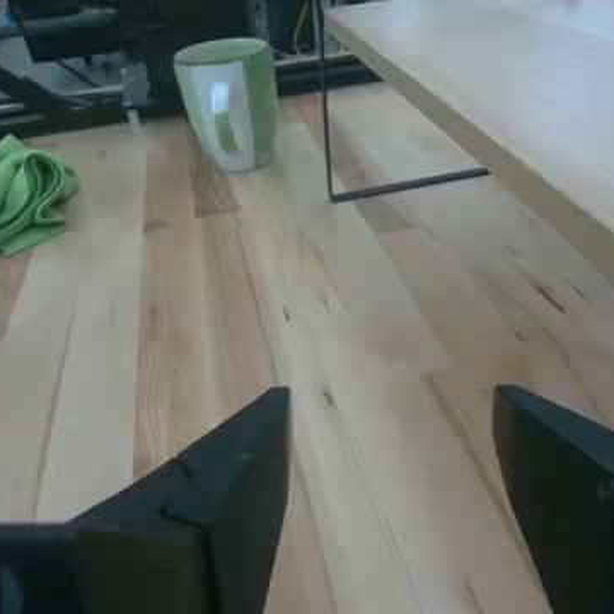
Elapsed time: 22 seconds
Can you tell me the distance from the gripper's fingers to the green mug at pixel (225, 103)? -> 16.5 inches
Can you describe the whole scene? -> A green and white striped mug and a crumpled green cloth sit on a light wooden surface. A raised pale board with a thin dark metal leg stands on the right, and dark gripper fingers show at the bottom. Dark equipment is partly visible in the background.
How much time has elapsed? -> 22 seconds have elapsed.
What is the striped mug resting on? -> The striped mug is resting on the wooden surface.
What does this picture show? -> It shows a gripper's view of a wooden surface with a striped mug, a green cloth and a raised board on a thin metal leg.
